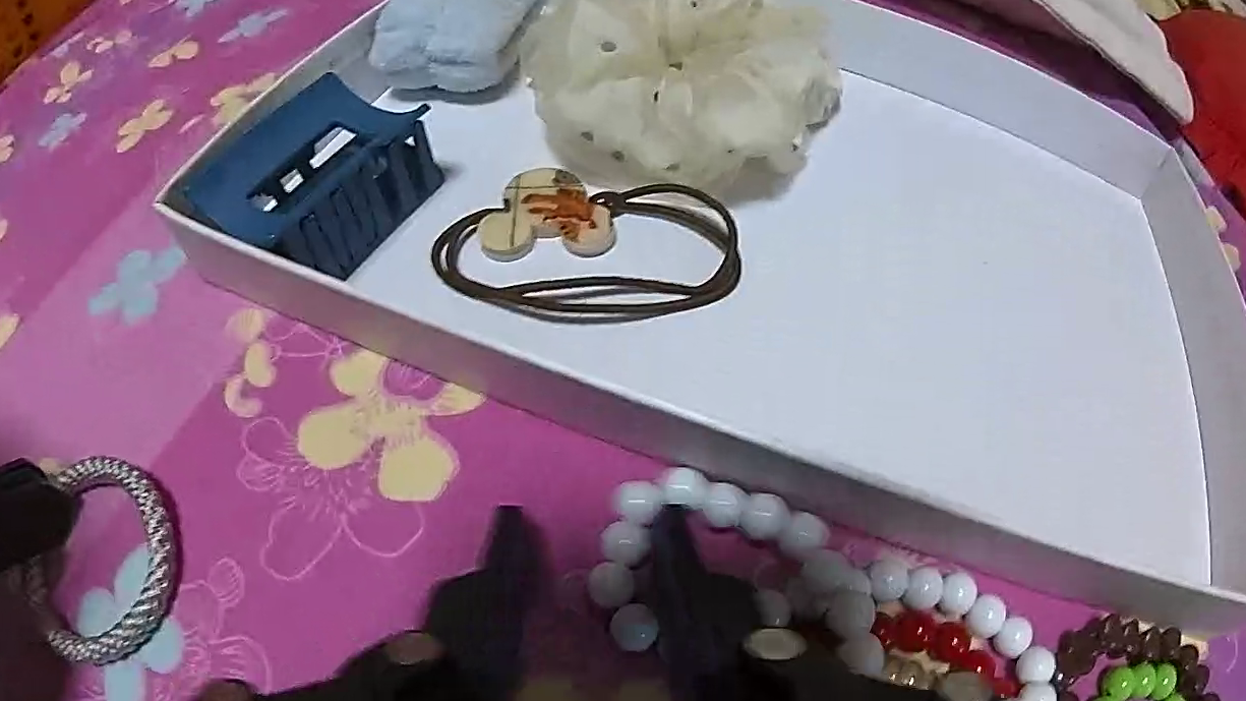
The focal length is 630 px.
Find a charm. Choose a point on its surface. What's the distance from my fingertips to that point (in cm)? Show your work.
Where the fingertips would meet: pixel (582, 544), depth ≈ 12.9 cm
Charm: pixel (546, 200), depth ≈ 17.1 cm
Ahead = object depth − fingertip depth = 17.1 − 12.9 = 4.2 cm
Right of the fingertips ≈ -1.0 cm
Down from the fingertips ≈ -8.4 cm
Distance = √(ahead² + right² + down²) = √(4.2² + (-1.0)² + (-8.4)²) = 9.4 cm
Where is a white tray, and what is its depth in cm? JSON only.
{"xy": [981, 343], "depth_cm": 15.1}
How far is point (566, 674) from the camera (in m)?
0.113
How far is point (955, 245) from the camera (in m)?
0.172
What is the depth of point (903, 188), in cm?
18.6
